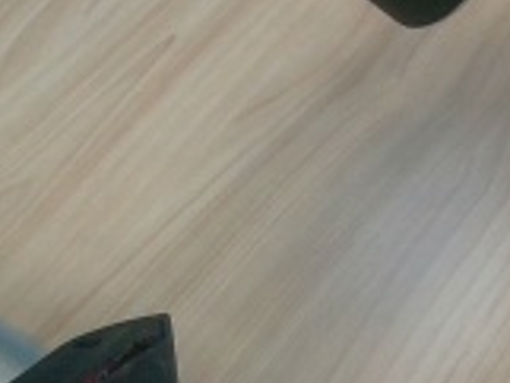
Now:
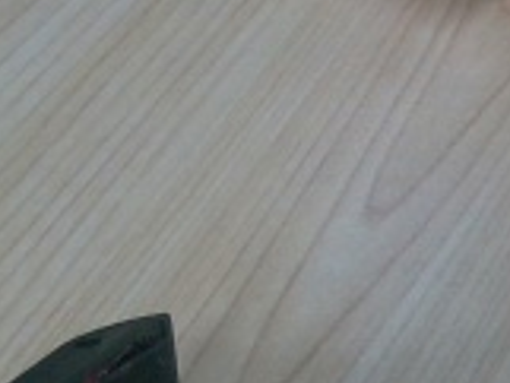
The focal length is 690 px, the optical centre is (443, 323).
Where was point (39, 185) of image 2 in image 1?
out of view
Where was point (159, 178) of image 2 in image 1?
out of view
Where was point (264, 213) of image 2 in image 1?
out of view
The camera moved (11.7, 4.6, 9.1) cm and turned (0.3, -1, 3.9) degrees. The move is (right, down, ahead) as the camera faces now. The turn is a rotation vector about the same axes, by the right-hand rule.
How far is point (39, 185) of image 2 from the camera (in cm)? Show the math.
Match in image 1: out of view, so can't triangulate
Estimated depth ≈ 14.2 cm
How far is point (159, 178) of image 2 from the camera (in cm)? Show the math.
Match in image 1: out of view, so can't triangulate
Estimated depth ≈ 14.0 cm
